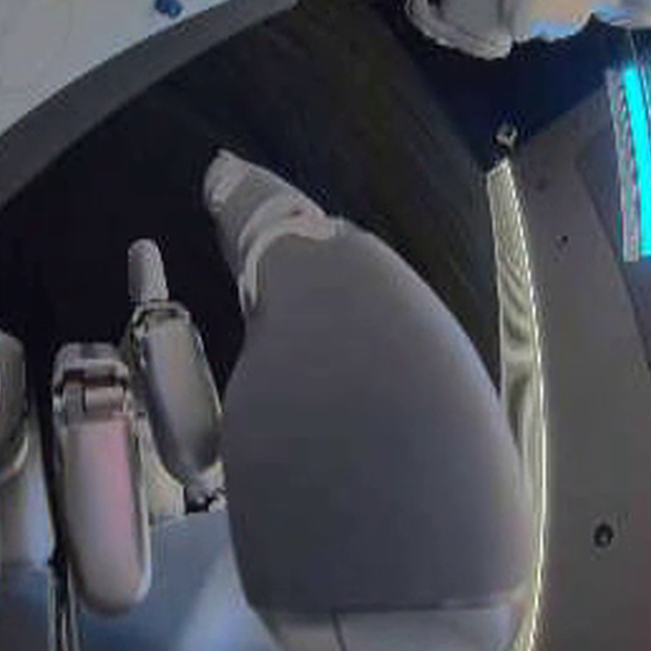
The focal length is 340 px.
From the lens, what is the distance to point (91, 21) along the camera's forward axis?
0.530 feet

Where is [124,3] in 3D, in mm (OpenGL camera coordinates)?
(-142, 202, -181)

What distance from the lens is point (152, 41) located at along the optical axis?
0.272m

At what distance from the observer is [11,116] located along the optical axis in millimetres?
142

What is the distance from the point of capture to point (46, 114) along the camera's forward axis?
0.188 m

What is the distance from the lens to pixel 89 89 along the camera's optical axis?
22.5 centimetres

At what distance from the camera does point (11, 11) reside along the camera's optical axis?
3.67 inches

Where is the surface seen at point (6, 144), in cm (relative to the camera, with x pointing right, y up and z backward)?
(-23.1, 11.1, -16.0)

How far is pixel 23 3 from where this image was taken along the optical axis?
0.323 ft

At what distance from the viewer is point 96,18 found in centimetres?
16.5

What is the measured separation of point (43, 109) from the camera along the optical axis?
18.2cm
